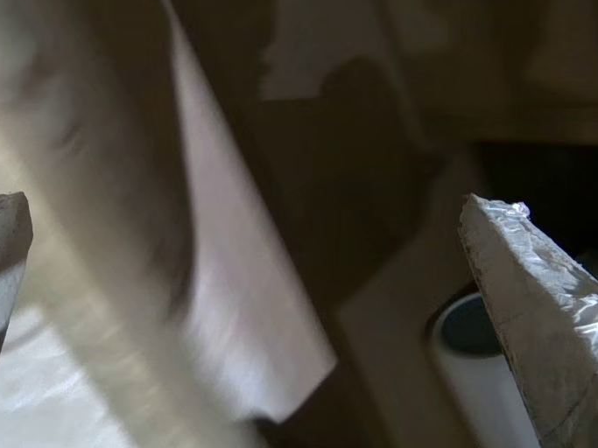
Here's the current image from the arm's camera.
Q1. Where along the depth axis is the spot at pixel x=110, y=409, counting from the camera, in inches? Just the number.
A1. 20.6

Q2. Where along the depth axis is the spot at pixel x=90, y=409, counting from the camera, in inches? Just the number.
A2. 20.2

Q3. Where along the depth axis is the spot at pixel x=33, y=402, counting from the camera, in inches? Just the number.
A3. 19.0

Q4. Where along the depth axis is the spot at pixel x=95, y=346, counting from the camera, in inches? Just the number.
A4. 20.1

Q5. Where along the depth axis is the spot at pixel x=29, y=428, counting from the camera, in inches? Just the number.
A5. 19.0

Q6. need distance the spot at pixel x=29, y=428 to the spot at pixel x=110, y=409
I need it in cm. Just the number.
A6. 7.8

